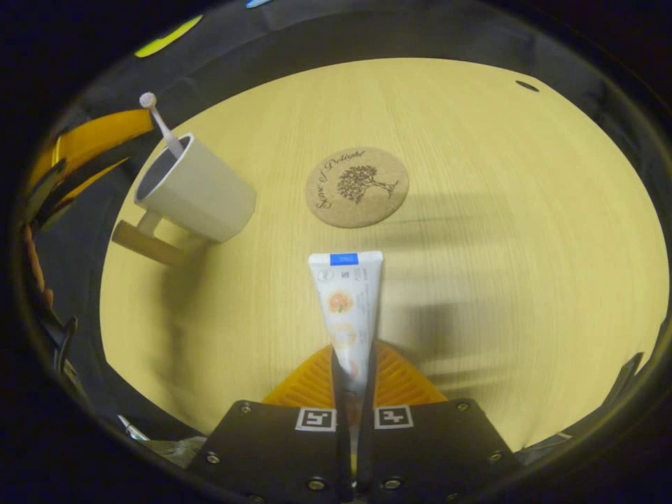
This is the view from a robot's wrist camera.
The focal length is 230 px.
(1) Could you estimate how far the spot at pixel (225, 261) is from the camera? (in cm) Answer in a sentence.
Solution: The spot at pixel (225, 261) appears at a camera distance of 21.4 cm.
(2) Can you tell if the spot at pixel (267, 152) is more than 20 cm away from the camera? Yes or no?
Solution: Yes.
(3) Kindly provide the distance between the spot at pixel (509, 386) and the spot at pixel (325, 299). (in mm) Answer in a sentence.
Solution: The spot at pixel (509, 386) and the spot at pixel (325, 299) sit about 169 mm from each other.
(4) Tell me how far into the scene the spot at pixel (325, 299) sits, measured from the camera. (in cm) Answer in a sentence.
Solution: Relative to the camera, the spot at pixel (325, 299) sits at a depth of 14.1 cm.
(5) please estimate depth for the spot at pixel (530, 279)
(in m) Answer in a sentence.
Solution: From the lens, the spot at pixel (530, 279) is about 0.127 m away.
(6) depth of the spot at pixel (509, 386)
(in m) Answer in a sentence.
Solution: From the viewpoint of this photo, the spot at pixel (509, 386) is 0.105 m away.
